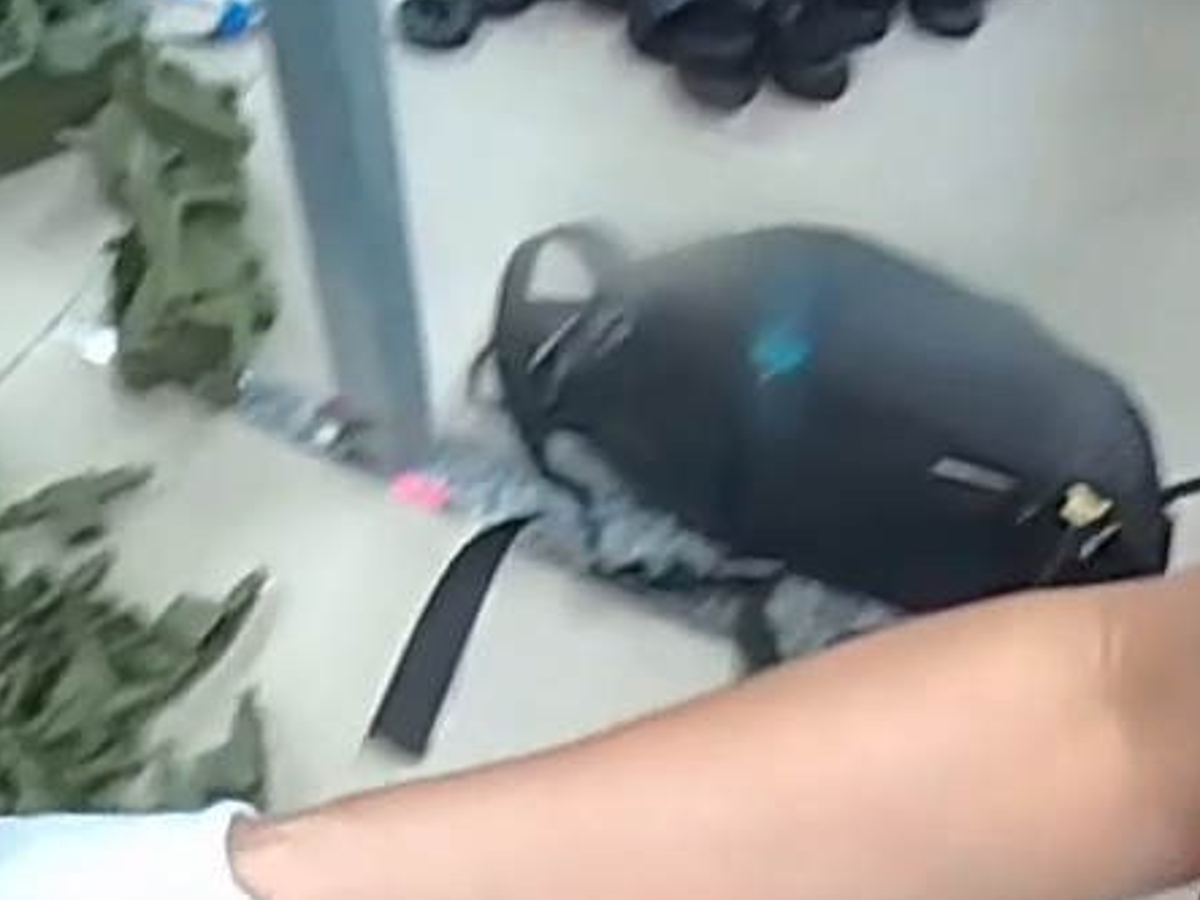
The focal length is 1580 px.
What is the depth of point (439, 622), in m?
0.651
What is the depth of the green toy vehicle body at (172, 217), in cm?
74.4
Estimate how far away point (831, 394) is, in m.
0.630
